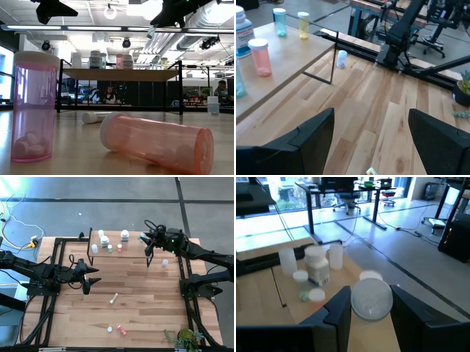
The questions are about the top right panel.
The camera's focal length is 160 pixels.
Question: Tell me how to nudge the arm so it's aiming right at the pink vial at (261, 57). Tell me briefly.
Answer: 6.8 in left and 0.6 in up, roughly.

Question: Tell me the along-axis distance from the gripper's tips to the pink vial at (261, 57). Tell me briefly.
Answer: 6.3 in from the fingertips.

